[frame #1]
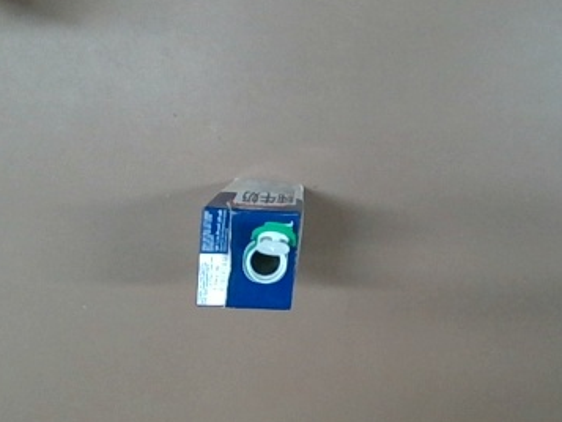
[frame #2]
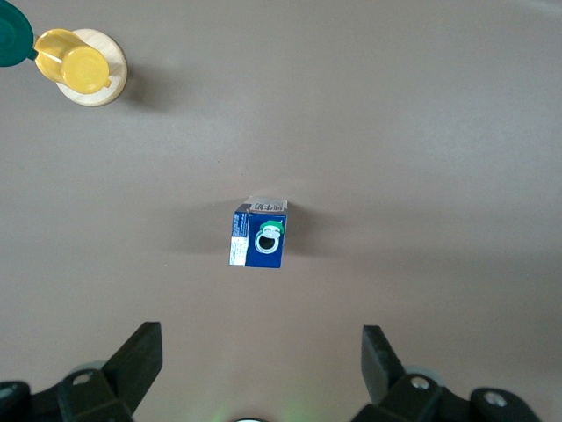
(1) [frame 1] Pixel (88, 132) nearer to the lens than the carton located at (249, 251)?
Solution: no
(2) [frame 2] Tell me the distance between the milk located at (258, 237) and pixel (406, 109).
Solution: 0.38 m
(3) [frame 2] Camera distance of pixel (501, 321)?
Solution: 0.67 m
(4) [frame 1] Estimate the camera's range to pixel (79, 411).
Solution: 0.68 m
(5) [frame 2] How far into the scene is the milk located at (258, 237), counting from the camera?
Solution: 0.46 m
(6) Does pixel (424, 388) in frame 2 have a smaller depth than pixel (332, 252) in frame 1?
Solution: yes
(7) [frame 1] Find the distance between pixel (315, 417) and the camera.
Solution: 0.67 m
